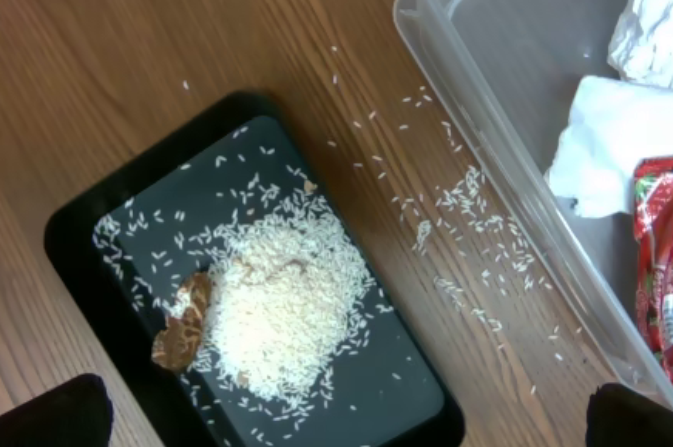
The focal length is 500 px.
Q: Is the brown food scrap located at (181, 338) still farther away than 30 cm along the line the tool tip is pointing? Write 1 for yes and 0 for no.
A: 0
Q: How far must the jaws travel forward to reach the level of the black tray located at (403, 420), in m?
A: 0.192
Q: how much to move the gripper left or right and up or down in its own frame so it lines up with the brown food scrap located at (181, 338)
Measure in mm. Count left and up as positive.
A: [119, -150]
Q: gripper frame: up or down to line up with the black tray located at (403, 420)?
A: down
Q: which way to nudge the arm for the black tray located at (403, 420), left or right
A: right
